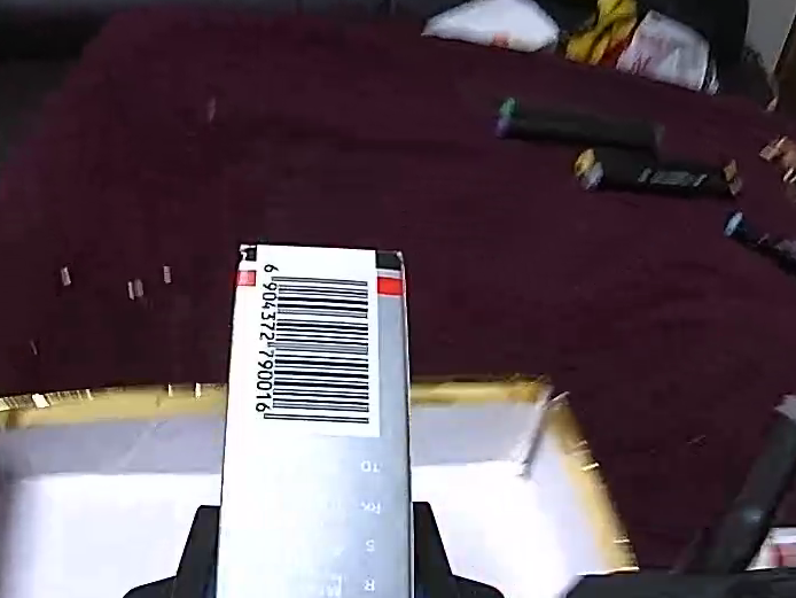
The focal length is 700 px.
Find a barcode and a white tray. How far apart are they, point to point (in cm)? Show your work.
Barcode: at (317, 343), depth ~ 10.3 cm
White tray: at (75, 494), depth ~ 25.1 cm
Gap across the image ~ 10.4 cm
Depth gap = 25.1 - 10.3 = 14.8 cm
Straight-line distance = sqrt(gap across the image**2 + depth gap**2) = sqrt(10.4**2 + 14.8**2) = 18.1 cm
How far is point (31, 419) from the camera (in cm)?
23.5
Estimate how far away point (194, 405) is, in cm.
24.5
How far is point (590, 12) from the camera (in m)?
1.27
